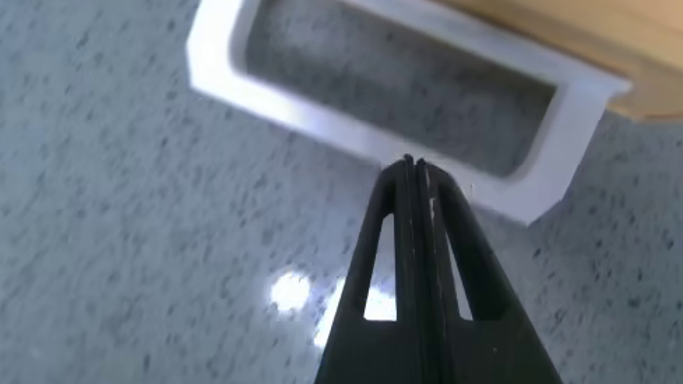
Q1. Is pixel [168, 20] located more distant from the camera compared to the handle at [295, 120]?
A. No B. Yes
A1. B. Yes

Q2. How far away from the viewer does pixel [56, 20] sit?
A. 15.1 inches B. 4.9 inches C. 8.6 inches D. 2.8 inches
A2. C. 8.6 inches

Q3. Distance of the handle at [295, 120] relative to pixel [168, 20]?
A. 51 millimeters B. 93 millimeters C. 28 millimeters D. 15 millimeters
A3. B. 93 millimeters

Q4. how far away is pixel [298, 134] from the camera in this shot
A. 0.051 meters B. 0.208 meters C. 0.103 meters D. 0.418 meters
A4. B. 0.208 meters

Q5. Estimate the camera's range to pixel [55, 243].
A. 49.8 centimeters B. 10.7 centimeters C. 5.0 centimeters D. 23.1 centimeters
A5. D. 23.1 centimeters

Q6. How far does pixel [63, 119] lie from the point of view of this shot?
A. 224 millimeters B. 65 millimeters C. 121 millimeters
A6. A. 224 millimeters

